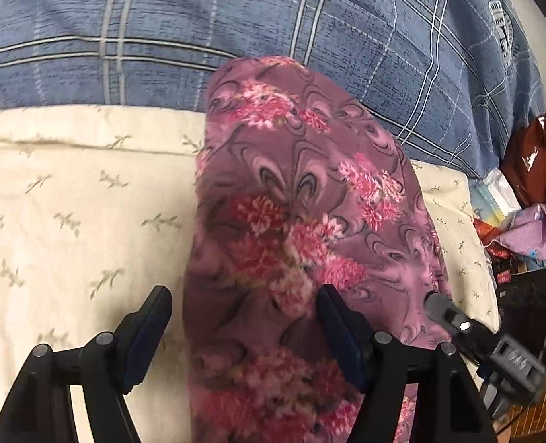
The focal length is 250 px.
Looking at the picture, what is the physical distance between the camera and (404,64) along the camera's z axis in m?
0.199

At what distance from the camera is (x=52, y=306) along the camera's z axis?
0.101 m

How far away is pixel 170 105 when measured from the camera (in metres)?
0.205

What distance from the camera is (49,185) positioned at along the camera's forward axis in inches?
5.36

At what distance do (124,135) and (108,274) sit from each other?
123 mm

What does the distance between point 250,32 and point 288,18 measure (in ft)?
0.115

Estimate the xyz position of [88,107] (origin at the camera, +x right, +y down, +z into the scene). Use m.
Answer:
(-0.166, -0.108, 0.161)

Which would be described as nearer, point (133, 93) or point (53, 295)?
point (53, 295)

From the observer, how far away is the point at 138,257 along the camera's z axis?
5.83 inches

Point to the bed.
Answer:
(461, 229)

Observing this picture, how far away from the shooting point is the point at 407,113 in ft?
0.824

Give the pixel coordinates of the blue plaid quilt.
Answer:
(176,36)

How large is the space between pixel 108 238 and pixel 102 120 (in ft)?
0.363

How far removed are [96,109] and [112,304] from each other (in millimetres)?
172

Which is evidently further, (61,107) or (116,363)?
(61,107)

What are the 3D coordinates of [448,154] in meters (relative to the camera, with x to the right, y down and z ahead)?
(0.311, -0.116, 0.337)

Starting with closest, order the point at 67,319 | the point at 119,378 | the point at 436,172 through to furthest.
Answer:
1. the point at 119,378
2. the point at 67,319
3. the point at 436,172

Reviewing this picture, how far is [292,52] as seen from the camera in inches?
6.88

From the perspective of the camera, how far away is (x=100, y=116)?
0.538 ft
